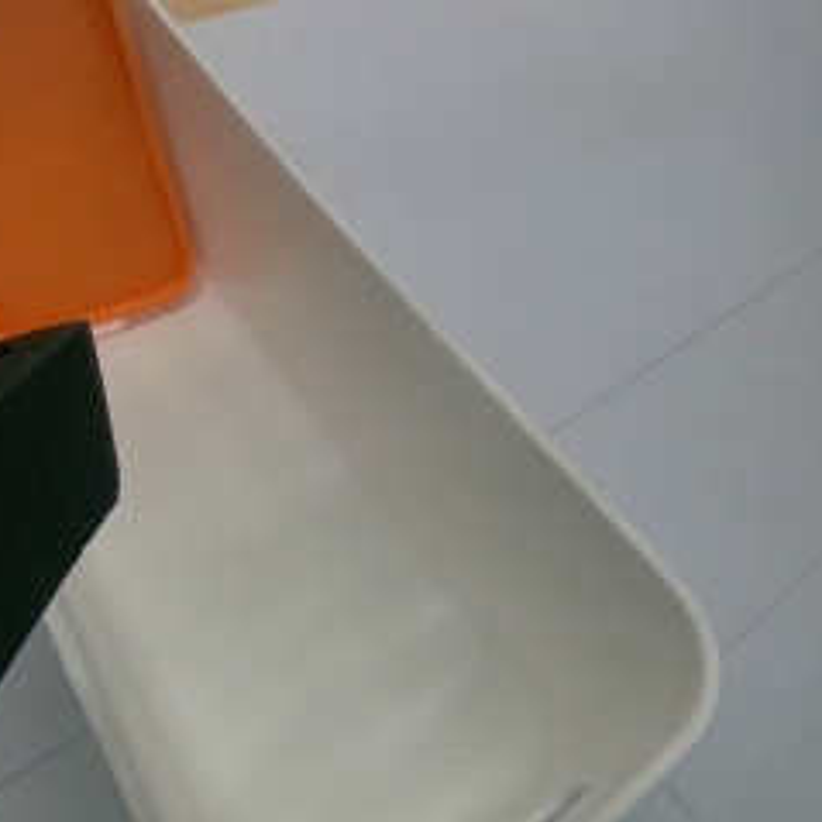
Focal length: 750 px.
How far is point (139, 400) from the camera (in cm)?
25.2
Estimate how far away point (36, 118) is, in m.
0.236
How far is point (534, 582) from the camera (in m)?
0.179
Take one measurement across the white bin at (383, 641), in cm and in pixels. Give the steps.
True size ≈ 9.8 cm
Edge pixels: (73, 681), (448, 342)
Apparent size = √((448 − 73)² + (681 − 342)²) = 506 px
